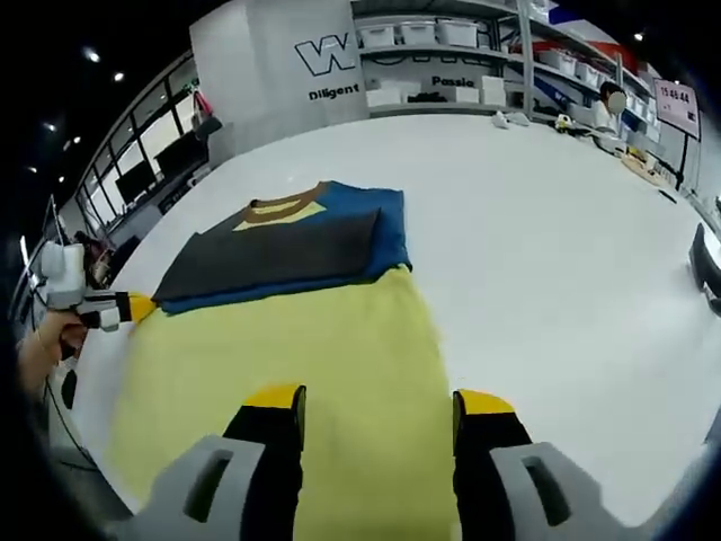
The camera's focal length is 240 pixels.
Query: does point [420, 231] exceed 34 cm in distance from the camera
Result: No.
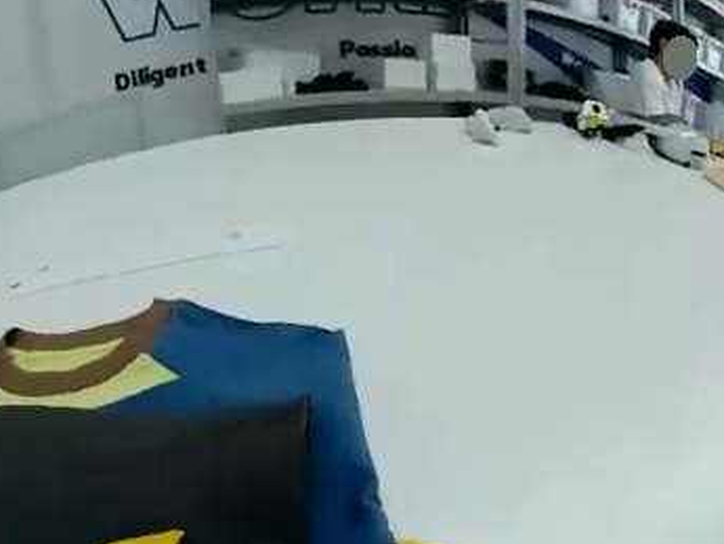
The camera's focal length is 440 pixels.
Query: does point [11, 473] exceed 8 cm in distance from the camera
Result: Yes.
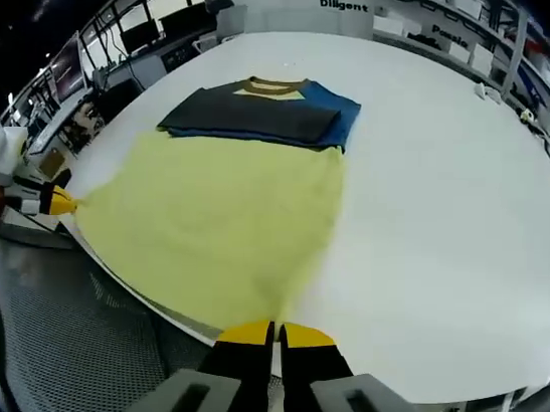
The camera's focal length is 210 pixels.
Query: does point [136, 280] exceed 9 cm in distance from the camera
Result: Yes.
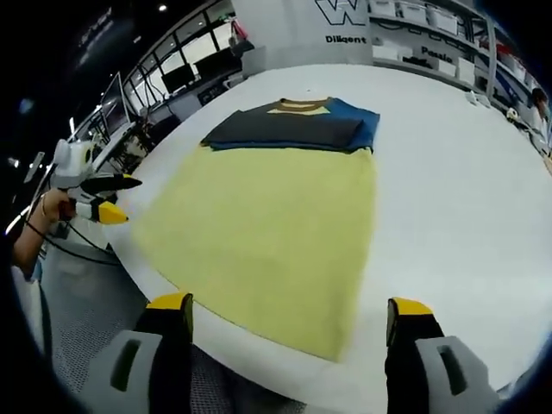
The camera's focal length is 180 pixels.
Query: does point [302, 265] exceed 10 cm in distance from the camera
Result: Yes.
